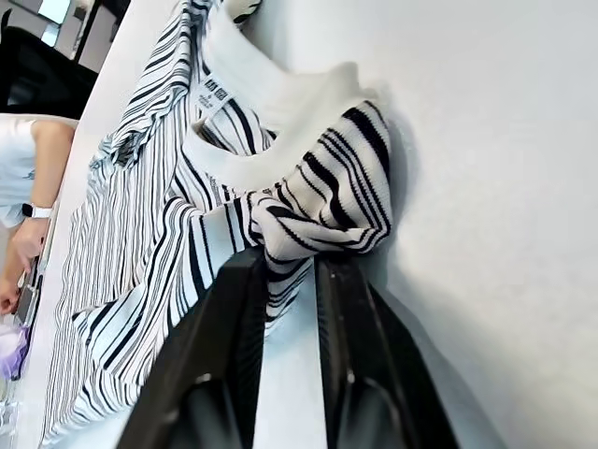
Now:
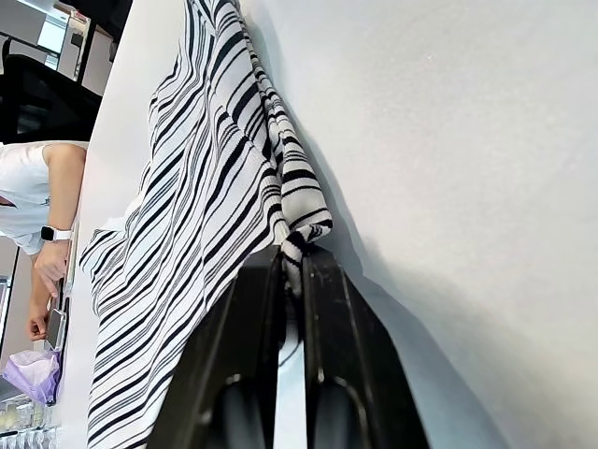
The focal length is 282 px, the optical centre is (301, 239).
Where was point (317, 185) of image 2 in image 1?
moved
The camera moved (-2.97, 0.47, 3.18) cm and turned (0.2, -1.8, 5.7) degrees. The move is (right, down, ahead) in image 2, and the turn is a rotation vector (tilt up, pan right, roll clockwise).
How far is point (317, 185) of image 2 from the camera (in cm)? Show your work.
Match in image 1: it moved, so can't triangulate
Depth ≈ 10.3 cm
